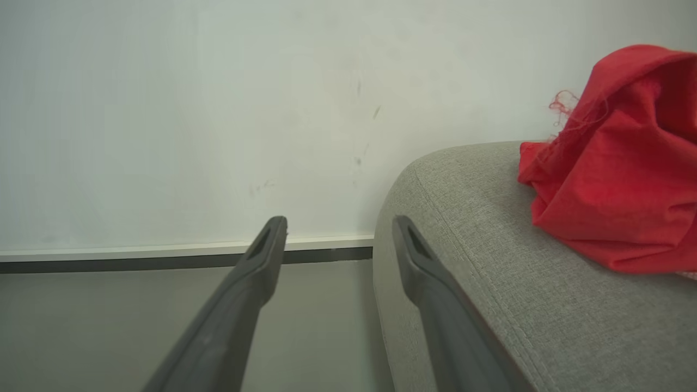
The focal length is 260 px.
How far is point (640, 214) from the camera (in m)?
0.13
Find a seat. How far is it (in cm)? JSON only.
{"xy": [490, 282], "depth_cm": 17.8}
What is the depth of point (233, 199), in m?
0.52
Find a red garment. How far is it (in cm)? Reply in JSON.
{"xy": [615, 179], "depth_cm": 13.7}
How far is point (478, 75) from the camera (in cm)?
41.6
